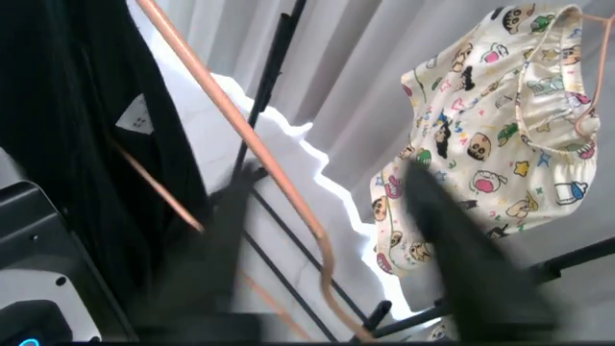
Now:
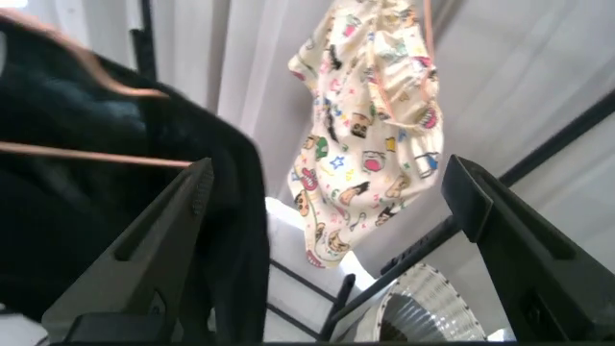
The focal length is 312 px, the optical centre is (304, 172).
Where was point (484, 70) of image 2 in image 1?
[605, 129]
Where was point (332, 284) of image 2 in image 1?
[367, 305]
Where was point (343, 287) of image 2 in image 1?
[377, 311]
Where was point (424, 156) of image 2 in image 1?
[567, 184]
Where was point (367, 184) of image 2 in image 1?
[475, 202]
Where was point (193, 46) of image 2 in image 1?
[304, 43]
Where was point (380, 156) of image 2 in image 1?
[497, 178]
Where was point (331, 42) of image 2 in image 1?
[466, 64]
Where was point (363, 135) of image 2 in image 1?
[479, 157]
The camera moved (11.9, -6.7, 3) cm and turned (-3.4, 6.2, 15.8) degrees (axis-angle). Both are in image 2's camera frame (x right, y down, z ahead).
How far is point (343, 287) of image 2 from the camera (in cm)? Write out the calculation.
In image 1: (377, 311)
Lens distortion: small
With the camera's turn undone = (377, 311) rotated by (3.4, -6.2, -15.8) degrees = (372, 267)
Parallax in x = 372 - 343 = 29 px
Pixels from centre = 372 - 304 = 68 px
Depth = (focal length * move right - pixels from centre * move ahead) / parallax = (312 * 11.9 - 68 * 3) / 29 = (3712.8 - 204) / 29 = 3508.8 / 29 = 121.0 cm
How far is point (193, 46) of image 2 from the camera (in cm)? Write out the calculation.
In image 1: (304, 43)
Lens distortion: small
With the camera's turn undone = (304, 43) rotated by (3.4, -6.2, -15.8) degrees = (231, 29)
Parallax in x = 231 - 193 = 38 px
Pixels from centre = 231 - 304 = -73 px
Depth = (focal length * move right - pixels from centre * move ahead) / parallax = (312 * 11.9 - (-73) * 3) / 38 = (3712.8 - (-219)) / 38 = 3931.8 / 38 = 103.5 cm
